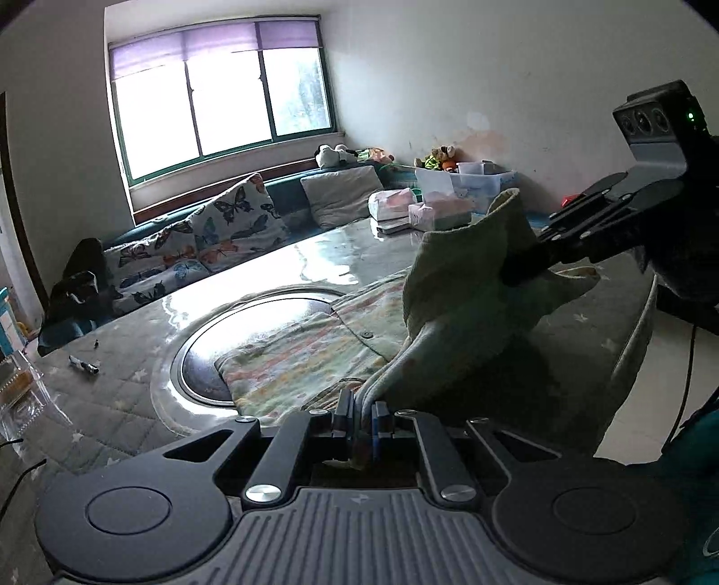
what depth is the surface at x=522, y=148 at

1.69 m

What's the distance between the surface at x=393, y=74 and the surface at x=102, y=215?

2.38 m

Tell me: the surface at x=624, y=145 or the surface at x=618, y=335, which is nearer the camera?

the surface at x=618, y=335

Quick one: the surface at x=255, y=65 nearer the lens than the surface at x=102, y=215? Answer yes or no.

no

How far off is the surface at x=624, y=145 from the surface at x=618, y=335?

1.64 m

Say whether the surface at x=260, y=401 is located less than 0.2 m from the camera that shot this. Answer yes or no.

no

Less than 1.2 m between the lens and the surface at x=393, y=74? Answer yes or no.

no

